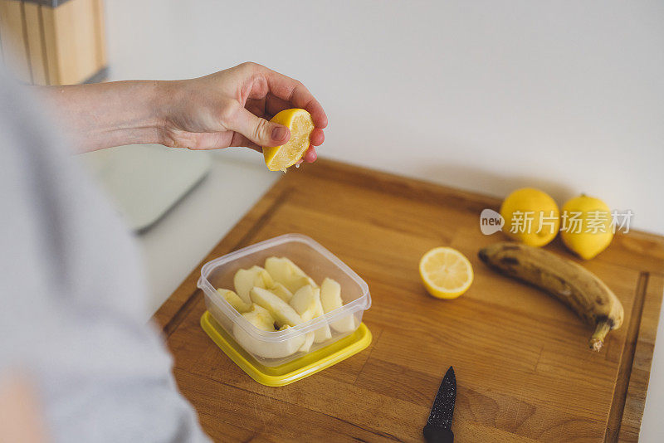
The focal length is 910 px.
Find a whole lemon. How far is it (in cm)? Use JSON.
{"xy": [586, 226], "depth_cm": 106.4}
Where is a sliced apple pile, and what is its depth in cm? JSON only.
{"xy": [283, 305], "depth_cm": 91.7}
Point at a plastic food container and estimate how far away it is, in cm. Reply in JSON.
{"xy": [292, 335], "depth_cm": 88.9}
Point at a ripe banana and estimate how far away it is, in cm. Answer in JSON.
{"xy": [559, 283], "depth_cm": 101.2}
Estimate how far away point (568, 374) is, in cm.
93.2
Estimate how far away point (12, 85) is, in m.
0.517
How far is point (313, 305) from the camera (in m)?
0.911
